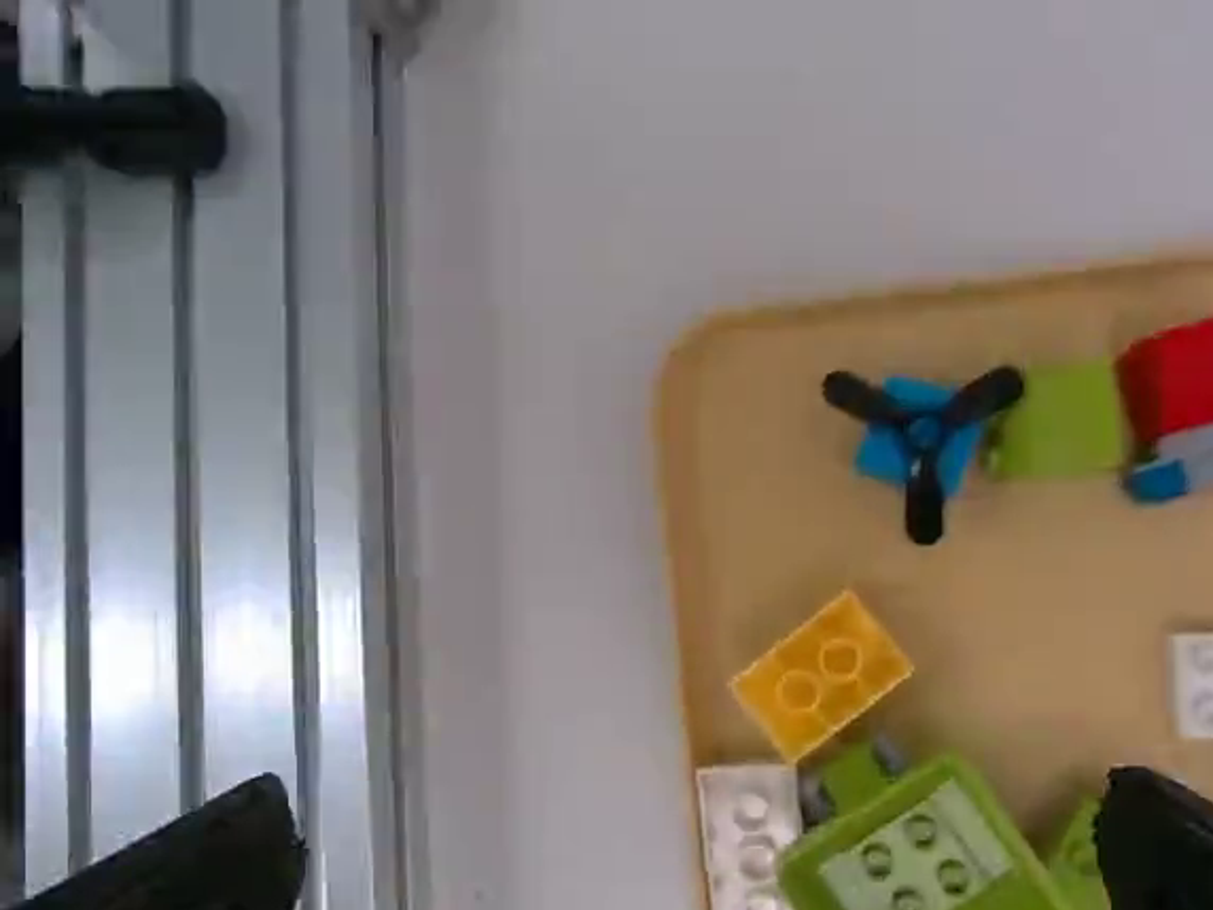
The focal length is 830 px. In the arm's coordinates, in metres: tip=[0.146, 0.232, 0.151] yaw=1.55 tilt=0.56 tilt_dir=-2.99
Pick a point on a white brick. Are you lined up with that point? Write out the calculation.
White brick: pixel (753, 860)
Going straight down, the gripper lands at: (757, 672)
Offset right in the picture ≈ -0.002 m
Offset up in the picture ≈ -0.061 m
Picture right, in the arm's axes = (cos(yaw), sin(yaw)) = (cos(1.55), sin(1.55)) = (0.021, 1.000)
Picture up, in the arm's axes = (-sin(yaw), cos(yaw)) = (-1.000, 0.021)
Move = offset right × picture right + offset up × picture up = -0.002 × (0.021, 1.000) + (-0.061) × (-1.000, 0.021) = (0.061, -0.003) m
Target = tip + move = (0.146, 0.232) + (0.061, -0.003) = (0.207, 0.229) m
Distance to move = √(0.061² + (-0.003)²) = 0.061 m
Lined up (within 0.02 m)? 0.061 ≥ 0.02, so no
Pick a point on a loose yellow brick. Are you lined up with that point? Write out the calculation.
Loose yellow brick: pixel (825, 675)
Going straight down, the gripper lands at: (757, 672)
Offset right in the picture ≈ 0.022 m
Offset up in the picture ≈ -0.001 m
Picture right, in the arm's axes = (cos(yaw), sin(yaw)) = (cos(1.55), sin(1.55)) = (0.021, 1.000)
Picture up, in the arm's axes = (-sin(yaw), cos(yaw)) = (-1.000, 0.021)
Move = offset right × picture right + offset up × picture up = 0.022 × (0.021, 1.000) + (-0.001) × (-1.000, 0.021) = (0.001, 0.022) m
Target = tip + move = (0.146, 0.232) + (0.001, 0.022) = (0.147, 0.254) m
Distance to move = √(0.001² + 0.022²) = 0.022 m
Lined up (within 0.02 m)? 0.022 ≥ 0.02, so no
